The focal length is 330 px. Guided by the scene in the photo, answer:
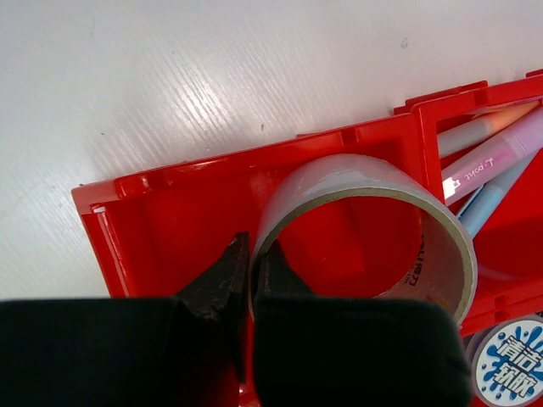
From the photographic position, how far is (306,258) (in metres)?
0.240

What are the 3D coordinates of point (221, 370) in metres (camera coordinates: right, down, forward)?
(-0.010, 0.034, 0.069)

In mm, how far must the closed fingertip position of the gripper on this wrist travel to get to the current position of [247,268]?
35

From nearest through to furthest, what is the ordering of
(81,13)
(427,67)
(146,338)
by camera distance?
1. (146,338)
2. (81,13)
3. (427,67)

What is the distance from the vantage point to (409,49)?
0.231 metres

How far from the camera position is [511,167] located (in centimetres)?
23.5

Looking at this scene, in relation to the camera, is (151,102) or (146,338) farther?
(151,102)

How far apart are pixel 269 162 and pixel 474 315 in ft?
0.467

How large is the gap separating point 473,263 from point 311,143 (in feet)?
0.267

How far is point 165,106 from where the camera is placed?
0.693 feet

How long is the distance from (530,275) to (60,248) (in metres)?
0.291

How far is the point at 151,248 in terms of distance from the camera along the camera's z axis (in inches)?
8.66

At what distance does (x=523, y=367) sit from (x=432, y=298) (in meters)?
0.122

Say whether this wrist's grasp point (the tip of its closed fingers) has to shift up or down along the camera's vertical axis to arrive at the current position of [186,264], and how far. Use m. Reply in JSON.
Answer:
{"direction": "down", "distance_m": 0.023}

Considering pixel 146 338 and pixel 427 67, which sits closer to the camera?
pixel 146 338

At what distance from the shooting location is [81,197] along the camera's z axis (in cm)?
17.5

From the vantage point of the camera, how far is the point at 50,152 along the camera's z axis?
20.5 cm

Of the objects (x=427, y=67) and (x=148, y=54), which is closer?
(x=148, y=54)

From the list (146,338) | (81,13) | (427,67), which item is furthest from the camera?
(427,67)

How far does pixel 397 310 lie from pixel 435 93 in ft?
0.783

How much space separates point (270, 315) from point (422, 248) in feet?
0.474

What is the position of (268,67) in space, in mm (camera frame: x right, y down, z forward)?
(-2, -91, 218)

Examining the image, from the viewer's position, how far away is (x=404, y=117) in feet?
0.519

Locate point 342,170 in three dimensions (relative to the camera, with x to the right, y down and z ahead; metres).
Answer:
(0.028, -0.015, 0.132)

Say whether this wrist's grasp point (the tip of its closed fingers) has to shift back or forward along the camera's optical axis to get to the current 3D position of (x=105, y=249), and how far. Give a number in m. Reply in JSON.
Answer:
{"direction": "forward", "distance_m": 0.029}

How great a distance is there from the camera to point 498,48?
0.794 ft

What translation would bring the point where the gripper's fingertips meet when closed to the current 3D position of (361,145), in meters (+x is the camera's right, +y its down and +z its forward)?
(0.049, -0.046, 0.009)
